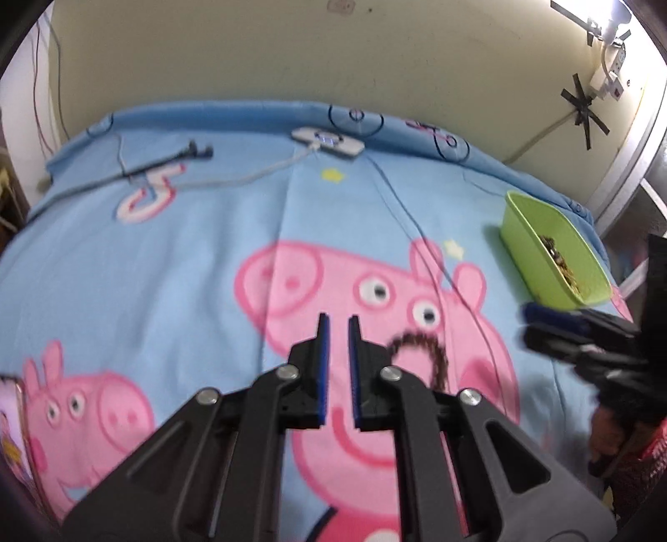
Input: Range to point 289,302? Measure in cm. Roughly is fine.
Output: ~17 centimetres
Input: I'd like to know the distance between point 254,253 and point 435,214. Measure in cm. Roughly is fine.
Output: ~20 centimetres
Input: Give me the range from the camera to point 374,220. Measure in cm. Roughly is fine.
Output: ~24 centimetres
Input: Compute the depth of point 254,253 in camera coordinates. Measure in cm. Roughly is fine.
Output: ~19 centimetres
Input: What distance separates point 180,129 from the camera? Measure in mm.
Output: ~293 millimetres
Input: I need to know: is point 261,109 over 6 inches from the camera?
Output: yes
